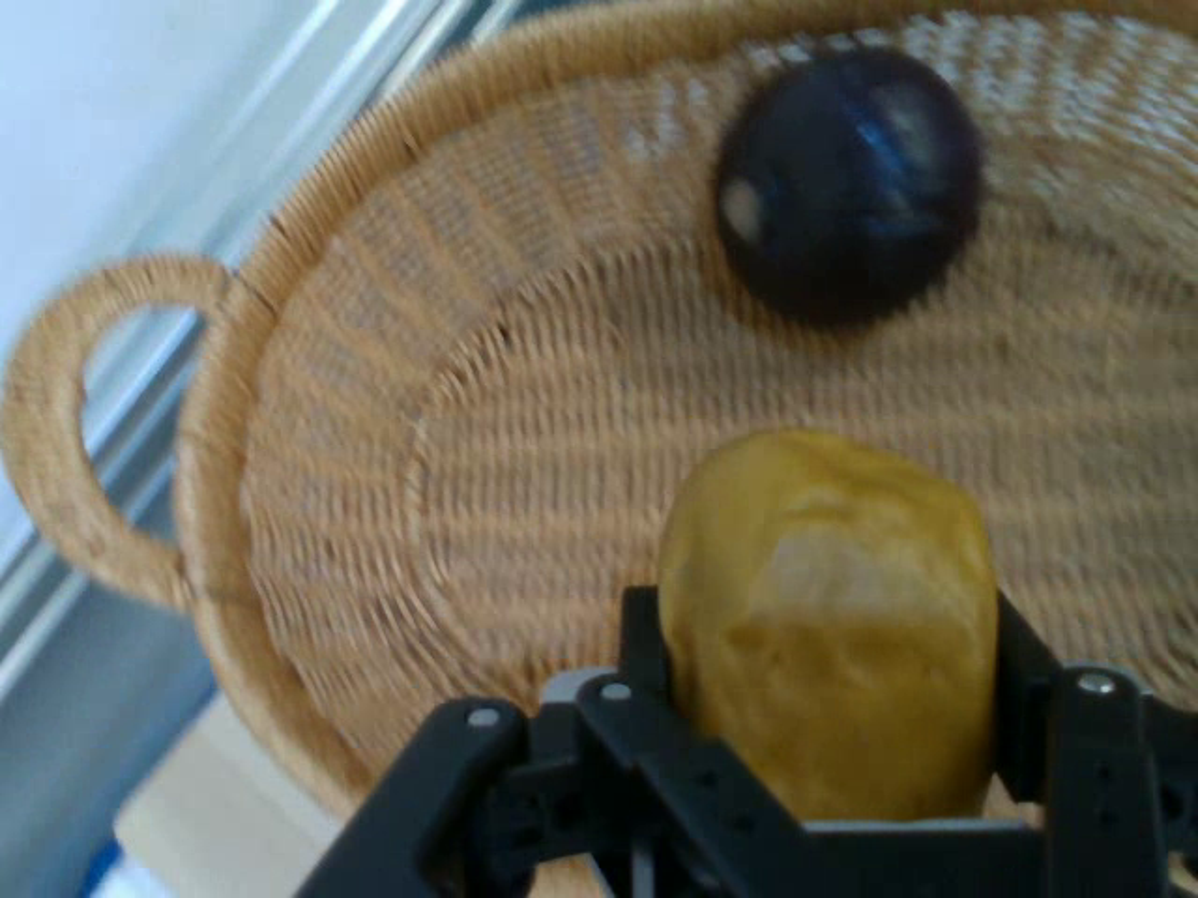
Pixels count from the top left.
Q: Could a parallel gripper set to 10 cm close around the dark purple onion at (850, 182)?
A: Yes.
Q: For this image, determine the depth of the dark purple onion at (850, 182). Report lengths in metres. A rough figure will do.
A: Depth: 0.32 m.
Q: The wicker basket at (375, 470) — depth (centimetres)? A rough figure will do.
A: The depth is 38 cm.
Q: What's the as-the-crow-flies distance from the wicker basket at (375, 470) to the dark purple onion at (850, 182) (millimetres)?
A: ~180 mm
